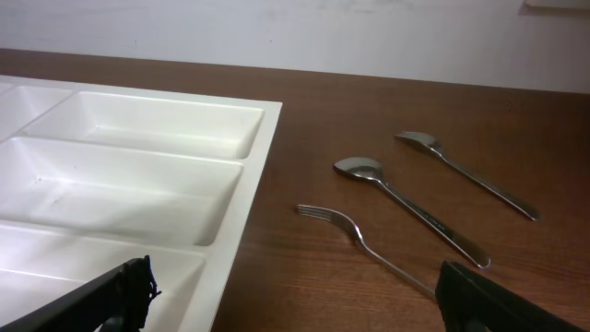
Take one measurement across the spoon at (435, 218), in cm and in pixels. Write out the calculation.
True span ~ 17.7 cm
Edge pixels: (345, 158), (487, 254)
Apparent span = sqrt((487 - 345)**2 + (254 - 158)**2) = 171 px
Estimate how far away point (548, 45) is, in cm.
52.2
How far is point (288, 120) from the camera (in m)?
0.45
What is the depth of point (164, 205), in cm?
31.1
